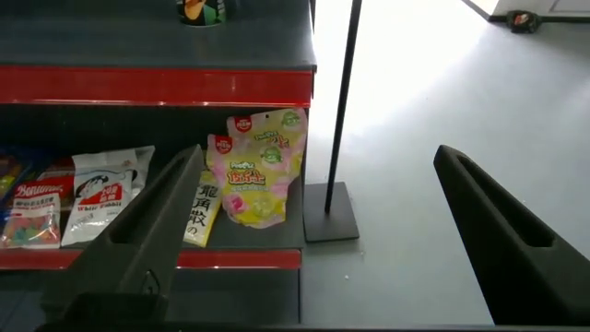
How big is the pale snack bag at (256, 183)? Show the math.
Real size ≈ 15.0 cm
Edge pixels: (216, 178), (287, 188)
Size in the image = √((287 − 216)² + (188 − 178)²) = 72 px
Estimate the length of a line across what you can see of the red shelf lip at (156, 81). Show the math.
Real size ≈ 4.1 cm
Edge pixels: (156, 68), (156, 105)
Size in the image = 105 − 68 = 37 px
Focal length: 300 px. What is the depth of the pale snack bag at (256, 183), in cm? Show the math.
Distance = focal length × real size ÷ size in the image = 300 × 15.0 ÷ 72 = 62.5 cm
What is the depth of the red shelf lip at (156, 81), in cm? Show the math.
Distance = focal length × real size ÷ size in the image = 300 × 4.1 ÷ 37 = 33.2 cm
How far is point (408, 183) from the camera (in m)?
1.475
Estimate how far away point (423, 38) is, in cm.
240.4
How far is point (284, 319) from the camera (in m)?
0.935
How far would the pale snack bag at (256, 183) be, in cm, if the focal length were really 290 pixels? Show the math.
Distance = focal length × real size ÷ size in the image = 290 × 15.0 ÷ 72 = 60.4 cm
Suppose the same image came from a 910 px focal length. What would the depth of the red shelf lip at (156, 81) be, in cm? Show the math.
Distance = focal length × real size ÷ size in the image = 910 × 4.1 ÷ 37 = 100.8 cm
